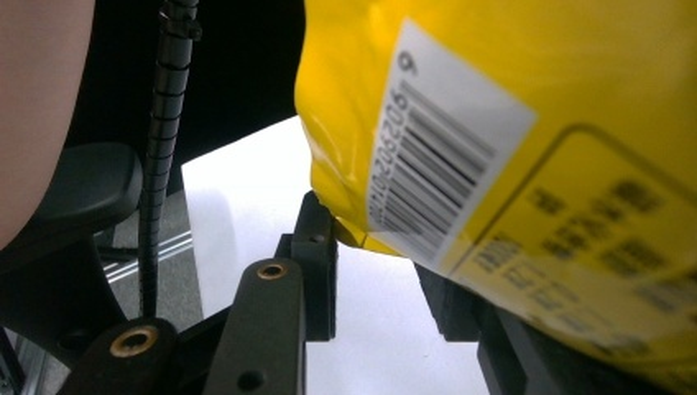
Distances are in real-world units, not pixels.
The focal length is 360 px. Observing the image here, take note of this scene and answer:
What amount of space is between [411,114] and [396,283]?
0.193 metres

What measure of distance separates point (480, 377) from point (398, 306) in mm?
59

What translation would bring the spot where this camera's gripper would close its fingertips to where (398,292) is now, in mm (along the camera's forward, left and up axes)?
(116, -24, -54)

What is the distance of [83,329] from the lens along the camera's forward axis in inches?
11.51

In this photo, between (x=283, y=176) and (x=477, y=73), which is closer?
(x=477, y=73)

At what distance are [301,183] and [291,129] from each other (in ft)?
0.284

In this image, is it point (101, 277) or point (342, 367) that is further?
point (101, 277)

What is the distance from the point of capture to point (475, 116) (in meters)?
0.046

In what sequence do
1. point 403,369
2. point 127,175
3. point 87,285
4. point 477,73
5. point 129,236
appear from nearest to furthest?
point 477,73, point 403,369, point 127,175, point 87,285, point 129,236

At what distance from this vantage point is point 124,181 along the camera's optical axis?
0.756 feet

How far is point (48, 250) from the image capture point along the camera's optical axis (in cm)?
21.4

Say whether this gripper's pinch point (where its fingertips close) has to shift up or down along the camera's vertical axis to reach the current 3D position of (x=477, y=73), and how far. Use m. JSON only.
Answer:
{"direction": "up", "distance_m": 0.022}

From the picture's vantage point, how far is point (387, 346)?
20.7 centimetres

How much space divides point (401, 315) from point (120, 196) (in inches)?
7.44

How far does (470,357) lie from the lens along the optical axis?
19.4 centimetres

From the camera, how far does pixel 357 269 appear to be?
246 mm

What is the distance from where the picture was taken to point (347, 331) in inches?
8.59

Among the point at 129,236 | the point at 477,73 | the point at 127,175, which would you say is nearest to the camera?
the point at 477,73

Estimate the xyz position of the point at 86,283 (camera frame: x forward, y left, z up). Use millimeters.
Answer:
(272, 201, -67)

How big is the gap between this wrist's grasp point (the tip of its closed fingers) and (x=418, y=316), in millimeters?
126

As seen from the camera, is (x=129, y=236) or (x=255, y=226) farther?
(x=129, y=236)

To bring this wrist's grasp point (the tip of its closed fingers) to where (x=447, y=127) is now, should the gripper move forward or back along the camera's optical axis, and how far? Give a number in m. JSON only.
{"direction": "back", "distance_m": 0.062}

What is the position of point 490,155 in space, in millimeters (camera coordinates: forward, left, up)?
(48, -19, 6)

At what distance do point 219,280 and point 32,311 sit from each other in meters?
0.140

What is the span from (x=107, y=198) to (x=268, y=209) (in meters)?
0.116

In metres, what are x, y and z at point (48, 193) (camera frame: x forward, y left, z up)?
(0.220, 0.186, 0.002)

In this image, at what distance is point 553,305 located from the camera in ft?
0.182
